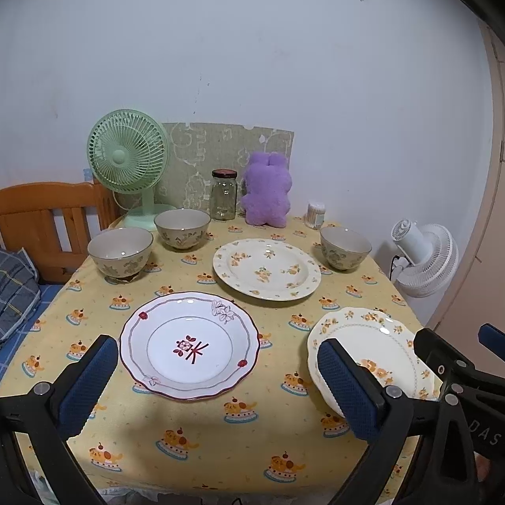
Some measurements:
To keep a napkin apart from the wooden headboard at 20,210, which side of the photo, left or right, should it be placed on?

right

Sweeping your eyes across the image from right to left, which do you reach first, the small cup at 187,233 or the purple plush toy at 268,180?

the purple plush toy

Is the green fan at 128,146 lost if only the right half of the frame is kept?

yes

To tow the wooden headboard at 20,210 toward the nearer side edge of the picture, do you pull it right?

no

